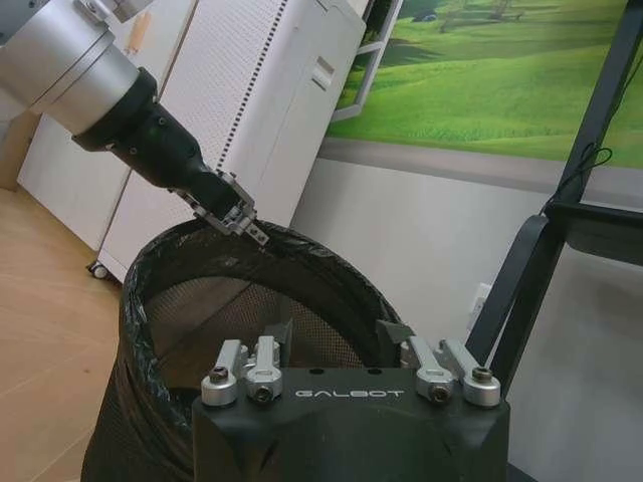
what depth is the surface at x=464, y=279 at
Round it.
101 cm

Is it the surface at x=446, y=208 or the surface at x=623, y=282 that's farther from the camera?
the surface at x=446, y=208

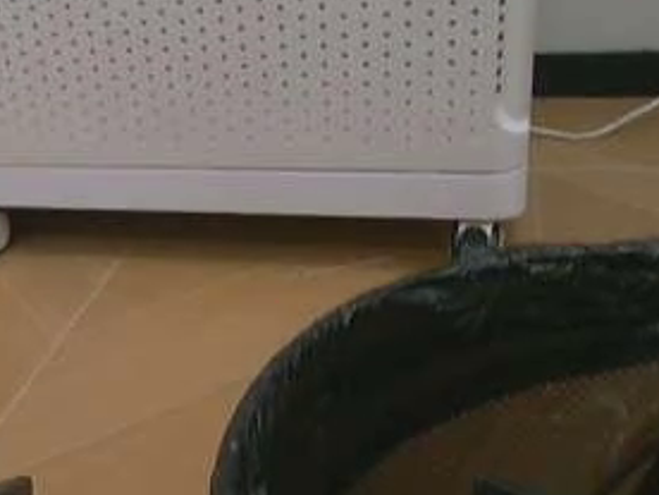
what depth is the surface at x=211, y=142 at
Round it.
83 cm

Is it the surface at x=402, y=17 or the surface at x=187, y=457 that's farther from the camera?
the surface at x=402, y=17

